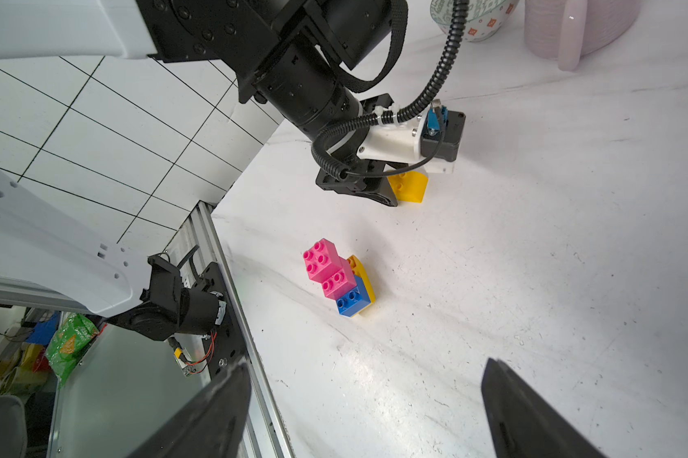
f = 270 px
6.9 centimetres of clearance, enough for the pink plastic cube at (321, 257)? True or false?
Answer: True.
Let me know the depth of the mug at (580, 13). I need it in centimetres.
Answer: Roughly 24.6 centimetres.
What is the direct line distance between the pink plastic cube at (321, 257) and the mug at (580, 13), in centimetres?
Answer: Roughly 32.0 centimetres.
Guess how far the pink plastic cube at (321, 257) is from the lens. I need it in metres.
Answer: Roughly 0.288 metres.
